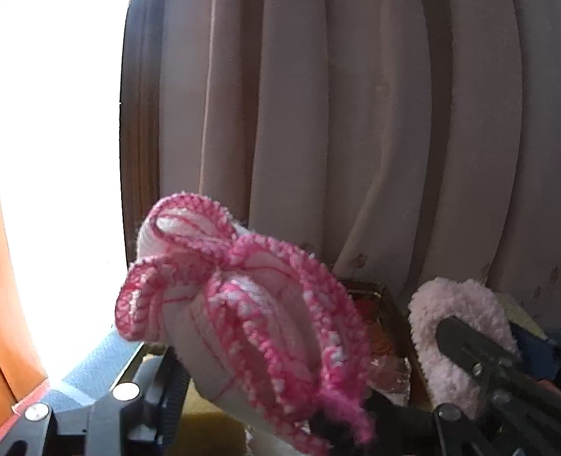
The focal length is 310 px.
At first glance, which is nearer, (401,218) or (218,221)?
(218,221)

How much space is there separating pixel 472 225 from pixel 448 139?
93 millimetres

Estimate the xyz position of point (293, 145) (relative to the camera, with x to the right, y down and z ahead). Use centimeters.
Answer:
(1.3, -7.7, 28.5)

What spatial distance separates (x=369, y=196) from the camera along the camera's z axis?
0.279 metres

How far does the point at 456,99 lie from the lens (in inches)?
9.62

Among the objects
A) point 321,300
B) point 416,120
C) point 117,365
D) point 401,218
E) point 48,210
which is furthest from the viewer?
point 48,210

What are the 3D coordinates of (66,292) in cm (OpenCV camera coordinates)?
(-80.4, 23.3, 95.2)

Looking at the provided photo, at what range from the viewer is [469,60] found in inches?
8.94

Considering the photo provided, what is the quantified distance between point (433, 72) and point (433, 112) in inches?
1.61

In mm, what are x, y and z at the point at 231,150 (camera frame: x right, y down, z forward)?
(-45, -73, 282)

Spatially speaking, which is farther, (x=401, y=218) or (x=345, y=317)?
(x=401, y=218)

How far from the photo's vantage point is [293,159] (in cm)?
28.9

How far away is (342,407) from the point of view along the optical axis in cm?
6.5

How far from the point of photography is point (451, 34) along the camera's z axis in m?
0.225

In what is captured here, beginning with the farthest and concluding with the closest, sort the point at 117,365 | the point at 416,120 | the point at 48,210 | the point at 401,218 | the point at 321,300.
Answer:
the point at 48,210, the point at 401,218, the point at 416,120, the point at 117,365, the point at 321,300

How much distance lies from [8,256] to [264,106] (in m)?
1.063

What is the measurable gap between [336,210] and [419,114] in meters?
0.126

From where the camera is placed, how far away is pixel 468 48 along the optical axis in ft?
0.731

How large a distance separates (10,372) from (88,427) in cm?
124.5

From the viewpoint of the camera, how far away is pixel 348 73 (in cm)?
26.2

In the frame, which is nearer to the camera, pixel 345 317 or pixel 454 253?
pixel 345 317

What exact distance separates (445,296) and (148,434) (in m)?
0.135

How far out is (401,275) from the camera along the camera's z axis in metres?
0.319
